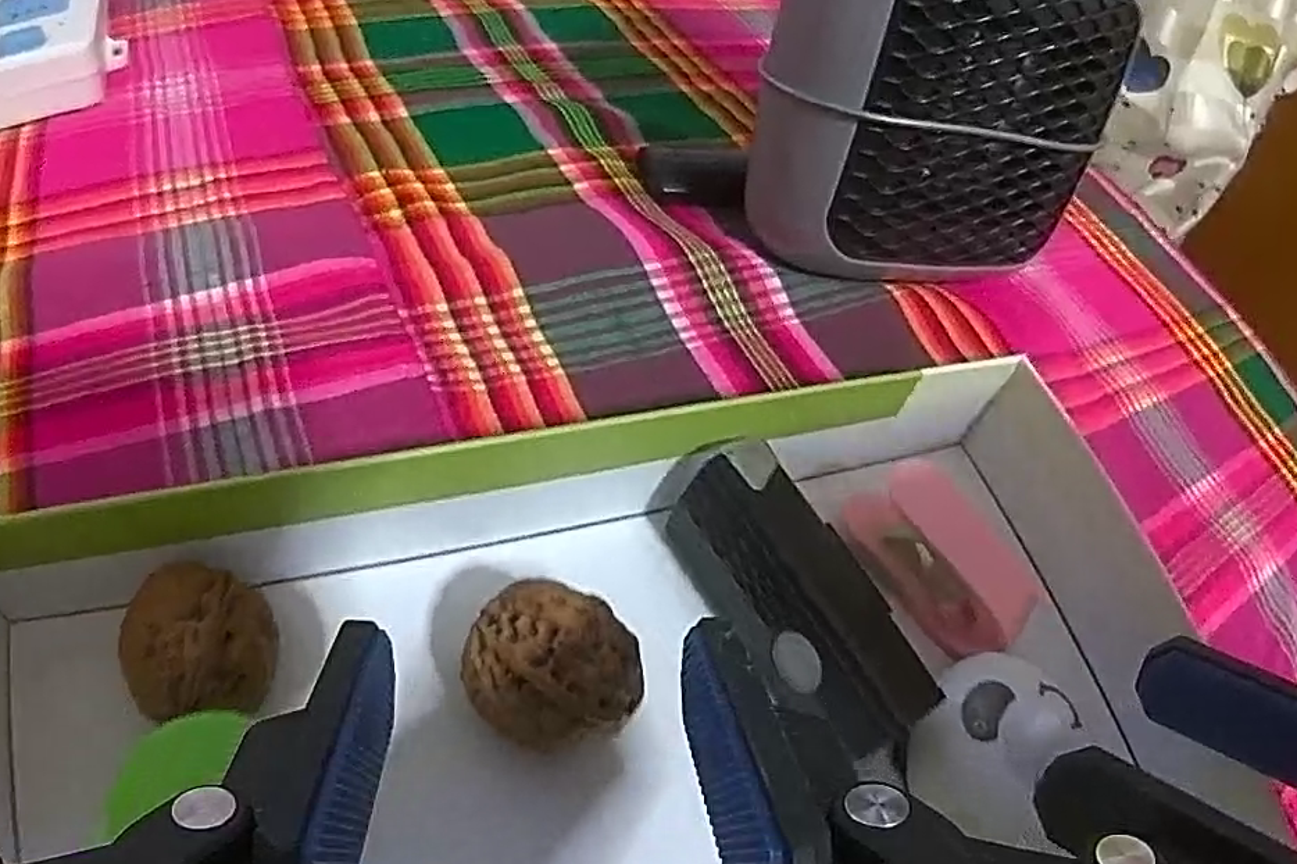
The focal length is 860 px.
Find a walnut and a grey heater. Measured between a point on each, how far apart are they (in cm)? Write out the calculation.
Walnut: pixel (547, 668), depth ≈ 13.7 cm
Grey heater: pixel (956, 28), depth ≈ 17.8 cm
Difference in the image plane ≈ 17.3 cm
Depth difference = 17.8 − 13.7 = 4.1 cm
Distance = √(difference in the image plane² + depth difference²) = √(17.3² + 4.1²) = 17.8 cm
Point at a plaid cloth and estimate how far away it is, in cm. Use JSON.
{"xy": [354, 210], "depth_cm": 24.0}
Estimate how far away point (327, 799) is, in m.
0.082
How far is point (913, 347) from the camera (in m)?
0.235
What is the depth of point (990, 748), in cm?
14.0
